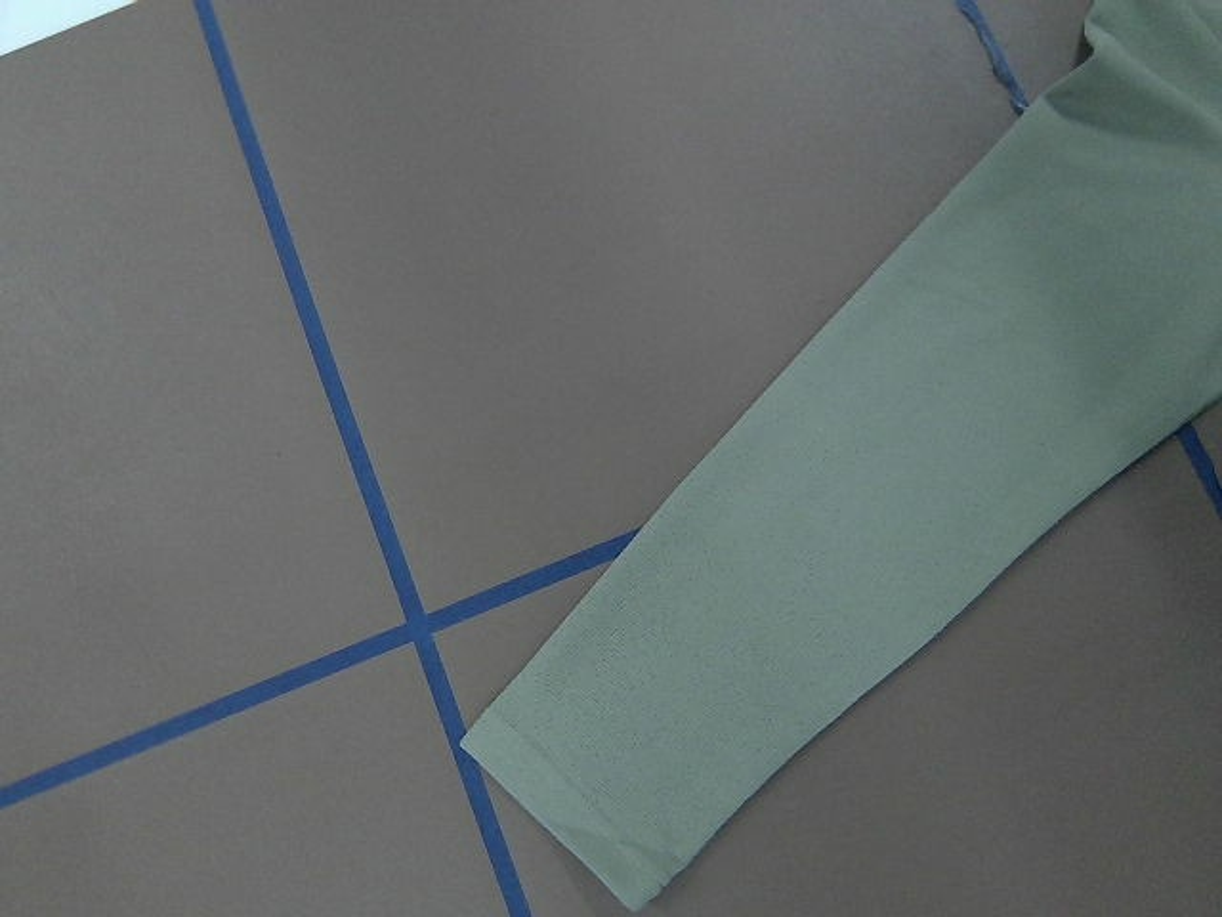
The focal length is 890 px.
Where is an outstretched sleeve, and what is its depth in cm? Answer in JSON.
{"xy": [896, 514], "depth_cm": 45.3}
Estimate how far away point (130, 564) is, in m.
0.468
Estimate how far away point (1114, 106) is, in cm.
48.1
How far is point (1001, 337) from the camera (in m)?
0.465
